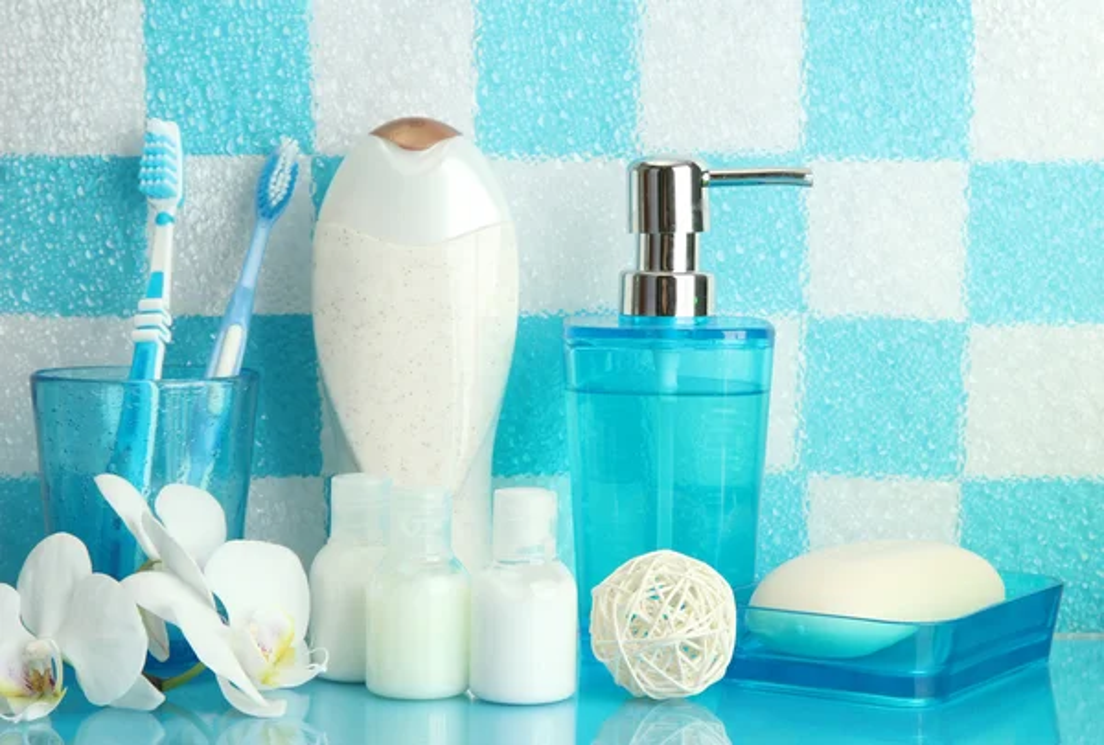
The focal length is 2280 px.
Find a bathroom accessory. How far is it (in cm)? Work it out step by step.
Position in the image: (668, 394)
Opposite edges: (584, 648), (687, 162)
Size in pixels = sqrt((687 - 584)^2 + (648 - 162)^2) = 497 px
Actual size ≈ 18.0 cm
Depth = focal length * actual size / size in pixels = 2280 * 18.0 / 497 = 82.6 cm
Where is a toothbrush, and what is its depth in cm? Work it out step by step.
Position in the image: (153, 304)
Opposite edges: (135, 484), (168, 124)
Size in pixels = sqrt((168 - 135)^2 + (484 - 124)^2) = 362 px
Actual size ≈ 13.1 cm
Depth = focal length * actual size / size in pixels = 2280 * 13.1 / 362 = 82.5 cm
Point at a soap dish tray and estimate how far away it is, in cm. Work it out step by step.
Position in the image: (897, 650)
Opposite edges: (731, 664), (1051, 631)
Size in pixels = sqrt((1051 - 731)^2 + (664 - 631)^2) = 322 px
Actual size ≈ 10.9 cm
Depth = focal length * actual size / size in pixels = 2280 * 10.9 / 322 = 77.2 cm
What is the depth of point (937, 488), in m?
0.89
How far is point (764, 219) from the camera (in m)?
0.88
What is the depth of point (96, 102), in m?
0.87
